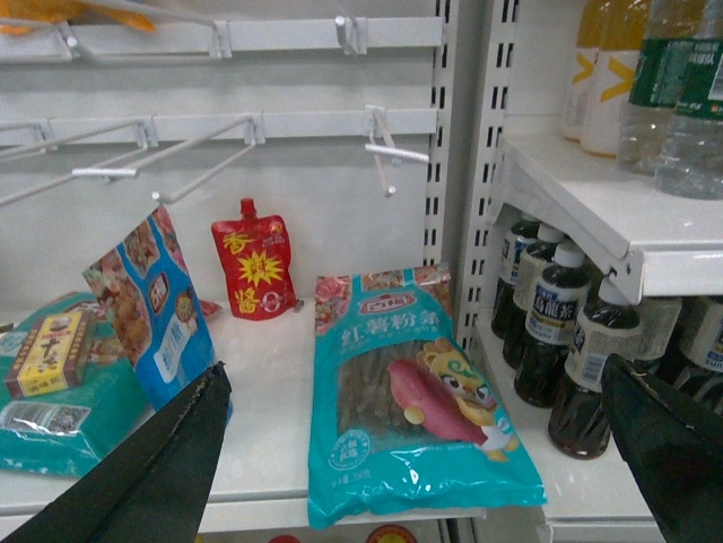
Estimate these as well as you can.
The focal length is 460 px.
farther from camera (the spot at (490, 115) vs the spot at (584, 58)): spot at (490, 115)
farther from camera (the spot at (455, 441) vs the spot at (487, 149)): spot at (487, 149)
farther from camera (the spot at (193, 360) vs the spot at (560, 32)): spot at (560, 32)
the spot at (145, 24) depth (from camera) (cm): 47.8
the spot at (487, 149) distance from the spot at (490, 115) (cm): 4.4
